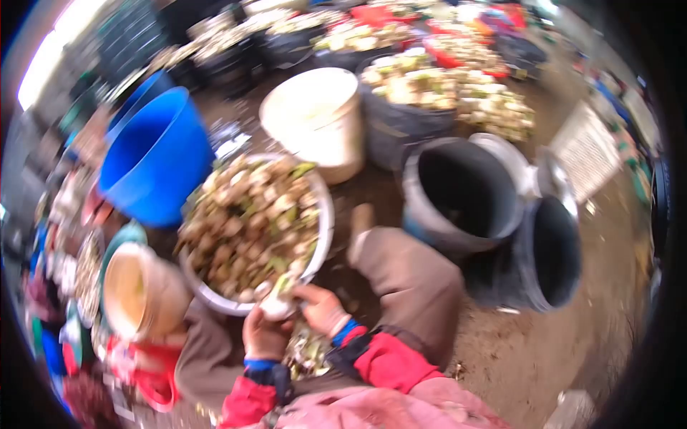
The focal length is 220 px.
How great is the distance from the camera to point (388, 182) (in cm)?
88.6

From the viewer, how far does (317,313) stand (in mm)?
384

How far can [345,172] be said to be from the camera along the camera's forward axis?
0.82 meters

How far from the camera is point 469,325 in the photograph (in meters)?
0.60

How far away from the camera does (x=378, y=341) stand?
1.141 ft

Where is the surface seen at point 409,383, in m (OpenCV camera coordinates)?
(0.122, 0.282, 0.255)

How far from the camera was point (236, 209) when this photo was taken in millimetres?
640

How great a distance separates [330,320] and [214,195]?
19.59 inches

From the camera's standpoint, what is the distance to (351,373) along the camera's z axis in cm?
33.6

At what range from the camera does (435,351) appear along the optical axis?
0.970 feet

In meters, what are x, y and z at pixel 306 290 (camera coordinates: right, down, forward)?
(-0.055, 0.161, 0.411)

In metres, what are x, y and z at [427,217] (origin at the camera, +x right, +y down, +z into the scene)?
(0.207, 0.020, 0.459)

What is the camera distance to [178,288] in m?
0.50

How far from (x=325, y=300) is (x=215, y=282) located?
0.44 meters
